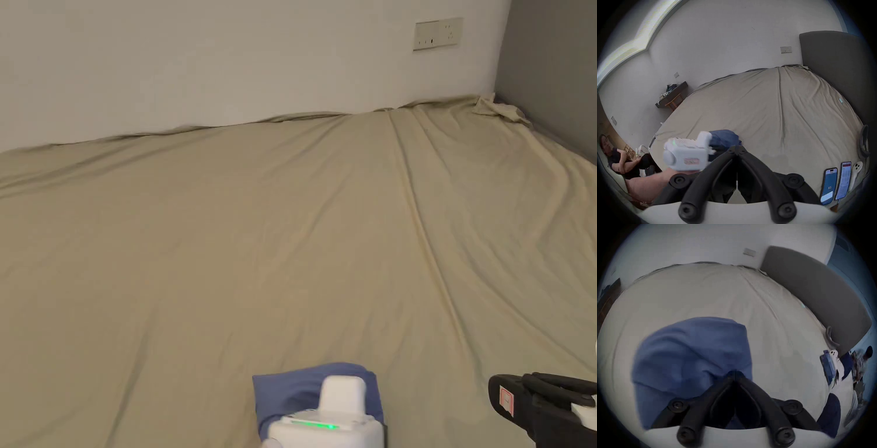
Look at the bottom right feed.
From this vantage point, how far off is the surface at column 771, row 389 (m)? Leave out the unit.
0.135
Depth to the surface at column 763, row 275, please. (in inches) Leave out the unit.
31.4
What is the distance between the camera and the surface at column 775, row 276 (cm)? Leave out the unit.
77.5
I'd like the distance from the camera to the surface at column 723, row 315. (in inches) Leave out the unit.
8.4
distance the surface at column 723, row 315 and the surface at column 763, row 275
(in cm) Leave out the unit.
96.5
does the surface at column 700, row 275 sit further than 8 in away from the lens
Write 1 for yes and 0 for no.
1
